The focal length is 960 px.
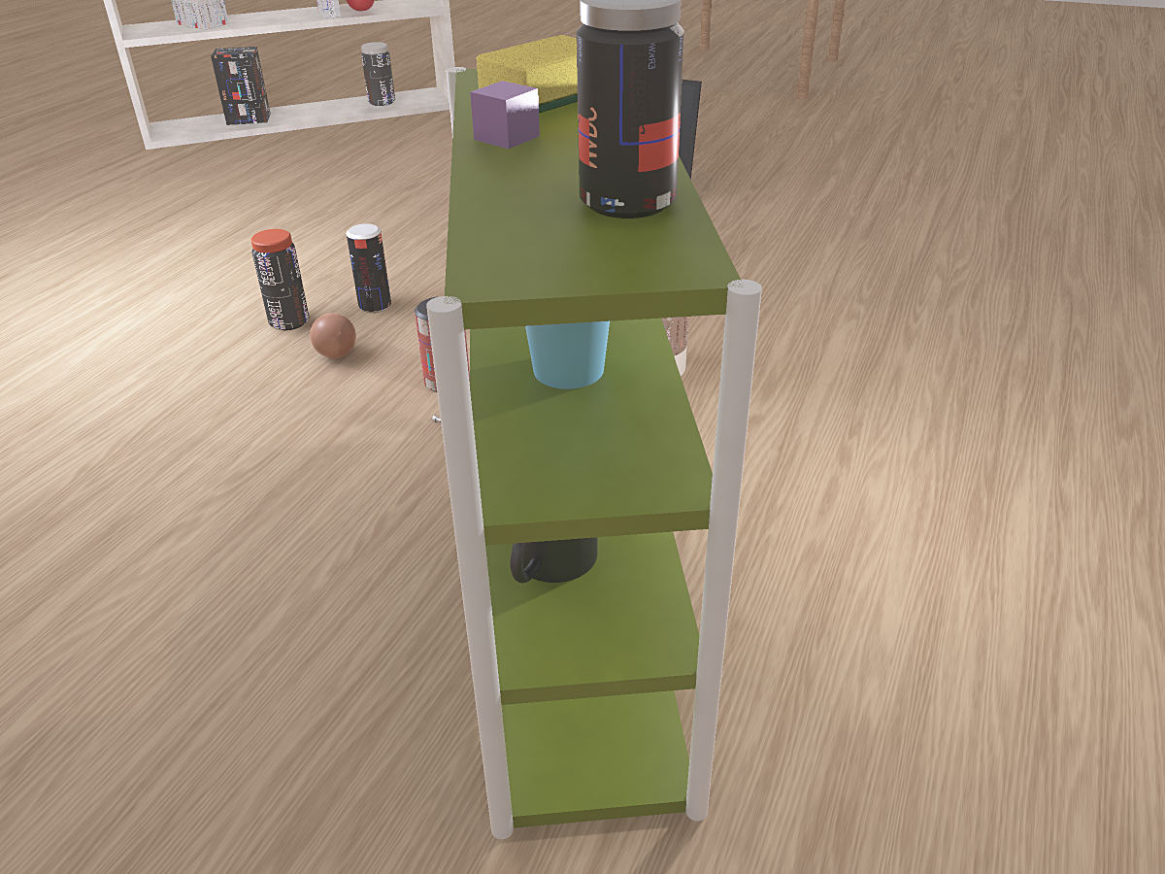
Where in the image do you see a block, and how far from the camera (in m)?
(505, 114), 0.705 m

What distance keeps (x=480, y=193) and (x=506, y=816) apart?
493 mm

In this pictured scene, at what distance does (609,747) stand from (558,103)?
55.7 cm

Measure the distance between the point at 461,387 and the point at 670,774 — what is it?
453 mm

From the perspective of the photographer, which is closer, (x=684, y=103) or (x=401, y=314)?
(x=401, y=314)

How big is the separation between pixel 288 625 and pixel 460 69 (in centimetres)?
58.2

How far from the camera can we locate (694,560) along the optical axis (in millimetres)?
1072

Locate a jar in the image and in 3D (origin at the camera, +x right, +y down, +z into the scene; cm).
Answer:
(280, 279), at (-45.7, -23.9, 145.5)

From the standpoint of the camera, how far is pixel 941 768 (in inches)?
33.49

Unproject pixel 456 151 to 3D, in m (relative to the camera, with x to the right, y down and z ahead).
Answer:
(-0.094, -0.213, 0.717)

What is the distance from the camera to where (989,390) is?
134.1 centimetres

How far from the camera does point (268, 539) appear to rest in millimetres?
1112

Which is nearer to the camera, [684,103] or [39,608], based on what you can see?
[39,608]

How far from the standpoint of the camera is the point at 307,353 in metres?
1.451

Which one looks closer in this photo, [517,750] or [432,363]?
[517,750]

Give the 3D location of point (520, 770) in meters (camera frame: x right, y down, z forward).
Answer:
(-0.054, 0.290, 0.837)

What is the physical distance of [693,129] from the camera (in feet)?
6.018

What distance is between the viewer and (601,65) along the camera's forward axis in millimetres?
555

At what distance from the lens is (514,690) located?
0.709 meters
